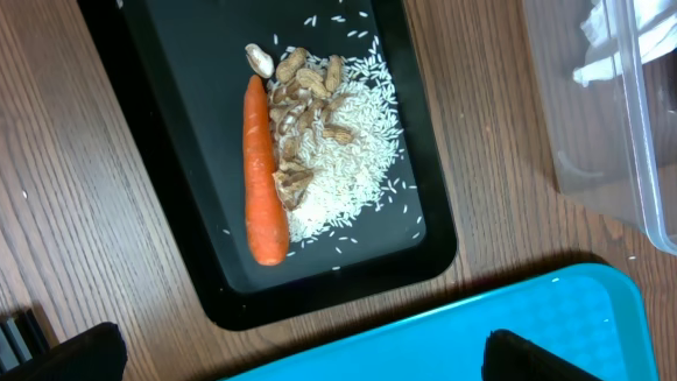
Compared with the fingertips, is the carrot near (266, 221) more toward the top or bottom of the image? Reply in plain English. The carrot near (266, 221) is closer to the top edge than the fingertips.
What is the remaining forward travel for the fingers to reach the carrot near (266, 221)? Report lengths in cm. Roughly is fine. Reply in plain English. Along where the gripper points, the separation between its tips and the carrot near (266, 221) is 17cm.
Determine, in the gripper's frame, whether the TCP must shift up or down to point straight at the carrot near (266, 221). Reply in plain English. For pointing at the carrot near (266, 221), the required vertical shift in the gripper's frame is down.
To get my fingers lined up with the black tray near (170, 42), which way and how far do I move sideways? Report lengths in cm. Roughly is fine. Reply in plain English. Measured left/right from the fingertips, the black tray near (170, 42) sits 10cm left.
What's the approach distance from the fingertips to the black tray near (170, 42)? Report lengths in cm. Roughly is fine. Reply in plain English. The forward distance from the fingertips along the gripper's pointing direction to the black tray near (170, 42) is 22cm.
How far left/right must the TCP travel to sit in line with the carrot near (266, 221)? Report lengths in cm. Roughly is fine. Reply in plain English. The lateral offset of the carrot near (266, 221) from the gripper fingertips is 3cm left.
